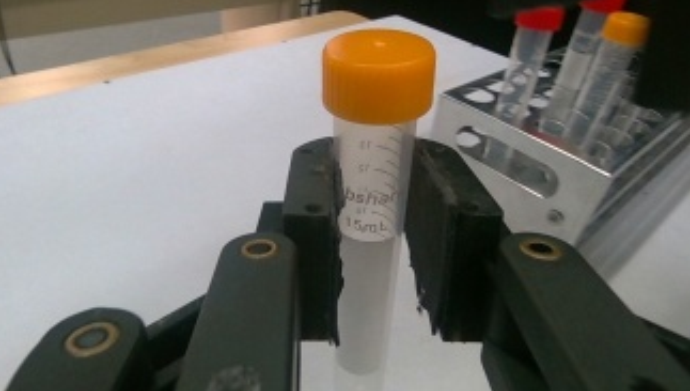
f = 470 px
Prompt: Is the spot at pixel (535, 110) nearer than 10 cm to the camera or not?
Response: no

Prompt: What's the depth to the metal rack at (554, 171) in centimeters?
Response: 24.5 cm

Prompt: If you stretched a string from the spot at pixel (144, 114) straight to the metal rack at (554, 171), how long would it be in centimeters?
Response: 29.6 cm

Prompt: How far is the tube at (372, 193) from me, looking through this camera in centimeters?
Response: 8.9 cm

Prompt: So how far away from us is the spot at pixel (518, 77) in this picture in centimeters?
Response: 25.3 cm

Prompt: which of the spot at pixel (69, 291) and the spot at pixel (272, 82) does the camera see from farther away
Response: the spot at pixel (272, 82)

